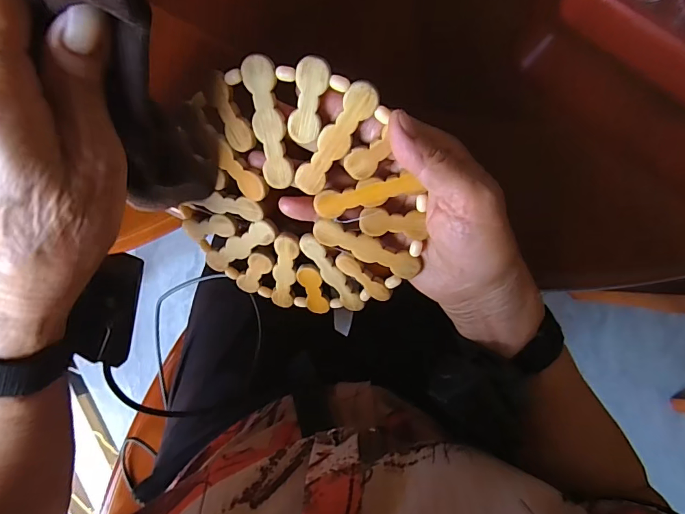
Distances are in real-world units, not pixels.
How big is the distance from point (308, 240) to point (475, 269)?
0.100 m

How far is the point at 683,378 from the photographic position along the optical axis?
41.29 inches

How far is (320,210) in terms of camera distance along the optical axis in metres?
0.243

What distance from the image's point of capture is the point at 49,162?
0.165 metres

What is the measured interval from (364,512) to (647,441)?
1.152 meters

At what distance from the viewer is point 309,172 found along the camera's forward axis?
0.762 ft

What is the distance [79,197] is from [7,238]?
3.2 cm

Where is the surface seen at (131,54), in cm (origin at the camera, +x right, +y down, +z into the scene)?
(-8.5, -8.2, 17.1)

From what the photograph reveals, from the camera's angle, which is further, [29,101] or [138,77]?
[138,77]

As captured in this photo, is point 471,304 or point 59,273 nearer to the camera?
point 59,273

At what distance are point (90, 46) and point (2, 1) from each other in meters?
0.027

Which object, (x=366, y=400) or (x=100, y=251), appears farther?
(x=366, y=400)

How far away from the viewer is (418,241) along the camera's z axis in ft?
0.800

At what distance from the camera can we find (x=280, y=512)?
0.740ft

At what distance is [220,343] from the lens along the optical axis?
1.505 ft

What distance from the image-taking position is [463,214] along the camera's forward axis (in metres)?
0.212

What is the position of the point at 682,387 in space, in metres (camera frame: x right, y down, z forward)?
(0.854, 0.327, 1.048)

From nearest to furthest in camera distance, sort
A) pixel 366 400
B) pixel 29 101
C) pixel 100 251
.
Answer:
pixel 29 101 < pixel 100 251 < pixel 366 400

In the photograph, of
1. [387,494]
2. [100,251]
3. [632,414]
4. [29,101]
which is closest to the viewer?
[29,101]

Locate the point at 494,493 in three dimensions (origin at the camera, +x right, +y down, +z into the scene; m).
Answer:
(0.083, 0.129, 0.228)

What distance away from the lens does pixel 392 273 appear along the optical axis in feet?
0.837

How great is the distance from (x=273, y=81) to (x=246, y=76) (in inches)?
0.52
